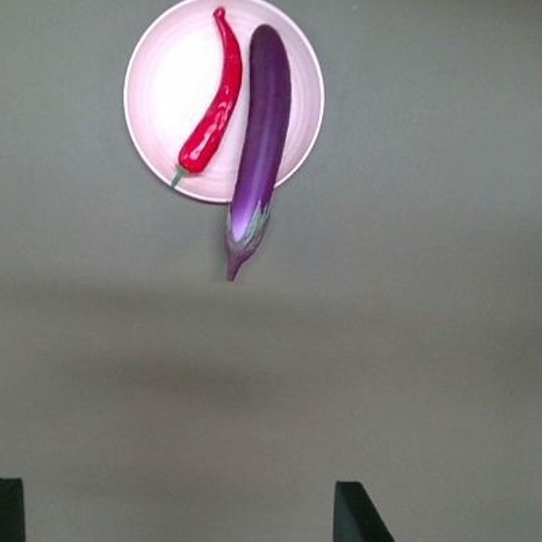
(1) Straight-line distance, gripper fingertips to the chili pepper at <200, 147>? (Unit: centimetres) Round it. Reply in plain English.
Solution: The distance separating the chili pepper at <200, 147> from the fingertips is 41 cm.
(2) I need to point straight at the eggplant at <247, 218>. How much left/right, how much up/down? (Unit: centimetres) Round it. Reply in plain English.
Solution: Centering the claw on the eggplant means moving it 4 cm to the right and 10 cm up.
(3) What's the camera depth reading for the eggplant? (Unit: centimetres) Round it. Reply in plain English.
Solution: Looking through the camera, the eggplant is about 50 cm away.
